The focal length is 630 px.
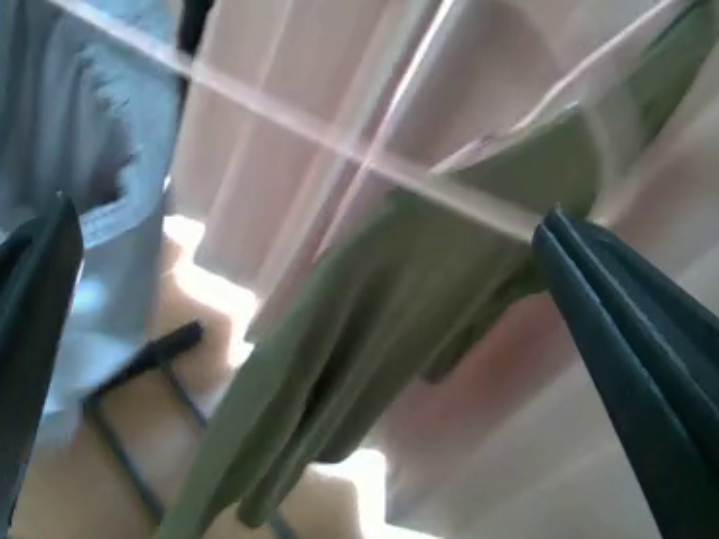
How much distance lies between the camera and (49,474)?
963 mm

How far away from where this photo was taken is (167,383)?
1109 millimetres

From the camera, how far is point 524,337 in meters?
0.777

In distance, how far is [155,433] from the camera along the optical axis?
105.5cm

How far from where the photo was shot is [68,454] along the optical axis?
3.269 ft

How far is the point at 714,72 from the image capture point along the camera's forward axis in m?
0.539

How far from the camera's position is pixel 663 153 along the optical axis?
0.602m

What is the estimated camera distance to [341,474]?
44.41 inches

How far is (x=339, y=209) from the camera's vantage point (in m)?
0.858
